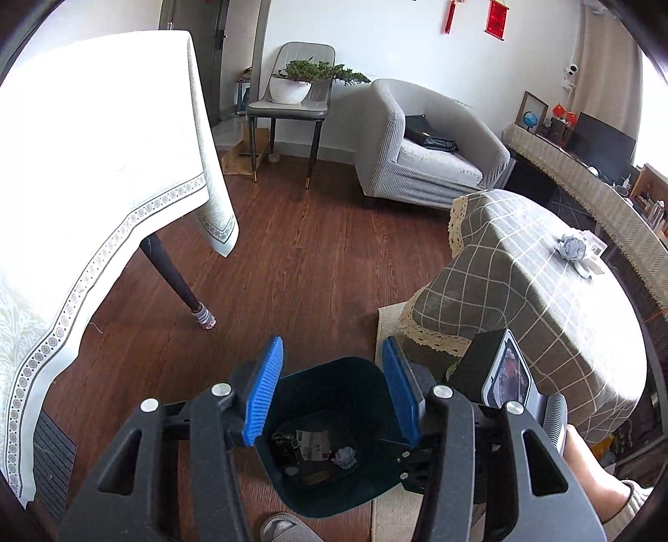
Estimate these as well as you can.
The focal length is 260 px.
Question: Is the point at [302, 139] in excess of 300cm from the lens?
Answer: no

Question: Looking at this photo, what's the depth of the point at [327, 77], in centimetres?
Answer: 106.3cm

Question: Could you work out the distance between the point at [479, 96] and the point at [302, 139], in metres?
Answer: 1.267m

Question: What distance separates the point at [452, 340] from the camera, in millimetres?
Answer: 356mm

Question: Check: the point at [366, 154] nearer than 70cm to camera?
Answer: no

